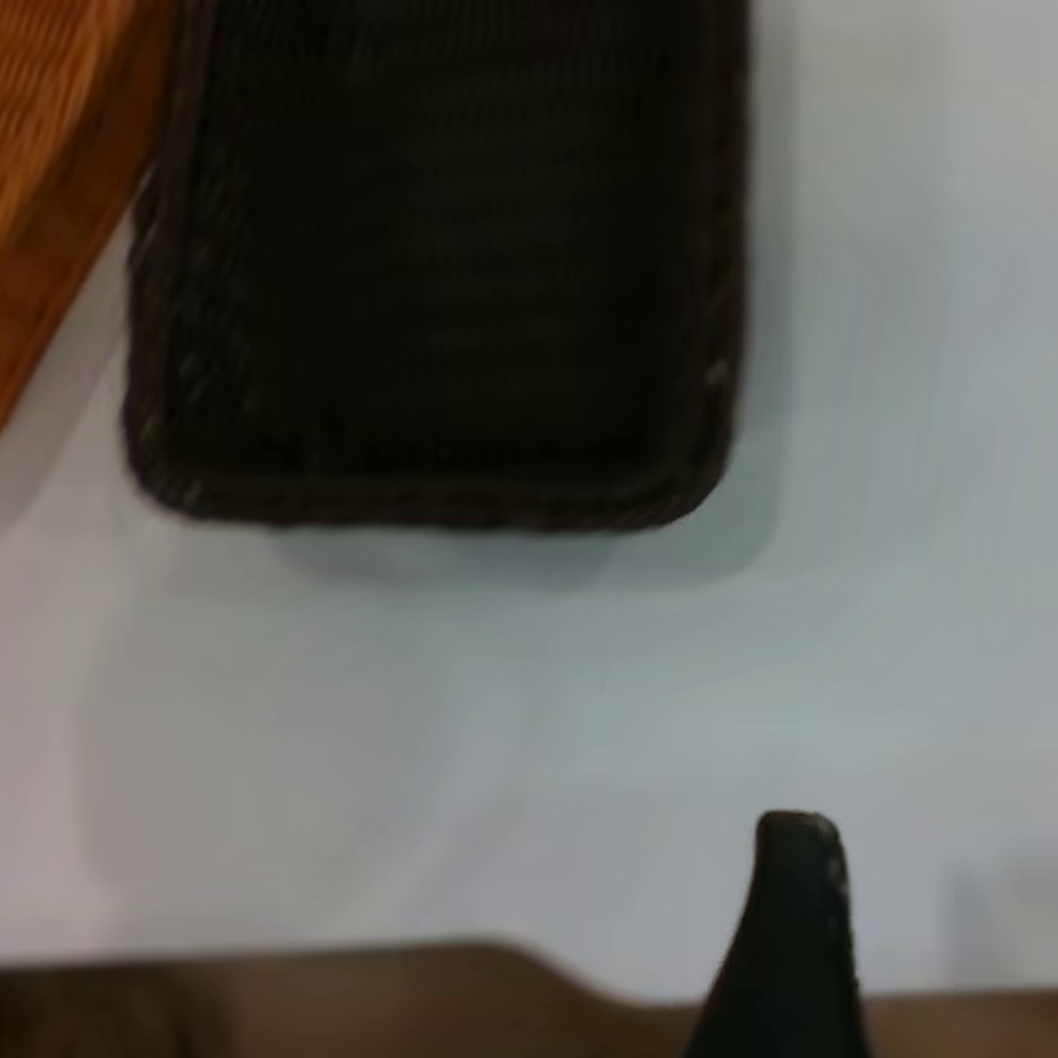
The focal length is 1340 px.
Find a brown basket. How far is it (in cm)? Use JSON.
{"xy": [439, 263], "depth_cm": 54.2}
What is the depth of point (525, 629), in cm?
50.3
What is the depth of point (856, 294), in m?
0.51
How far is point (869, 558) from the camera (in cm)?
48.4
